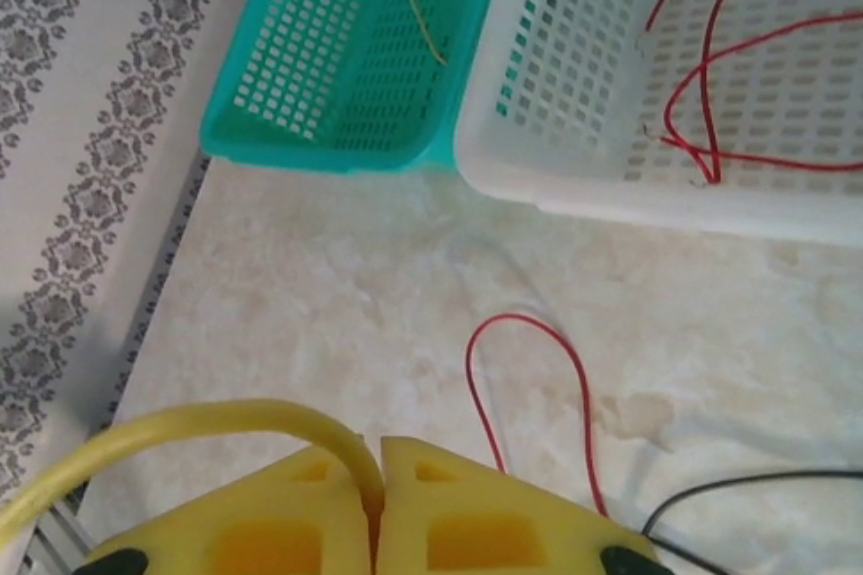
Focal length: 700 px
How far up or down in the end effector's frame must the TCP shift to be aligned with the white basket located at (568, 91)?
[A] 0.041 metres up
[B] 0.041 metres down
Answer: [B] 0.041 metres down
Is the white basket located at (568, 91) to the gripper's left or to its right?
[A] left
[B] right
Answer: [B] right
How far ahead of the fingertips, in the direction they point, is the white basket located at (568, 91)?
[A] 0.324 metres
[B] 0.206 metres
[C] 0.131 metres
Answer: [A] 0.324 metres
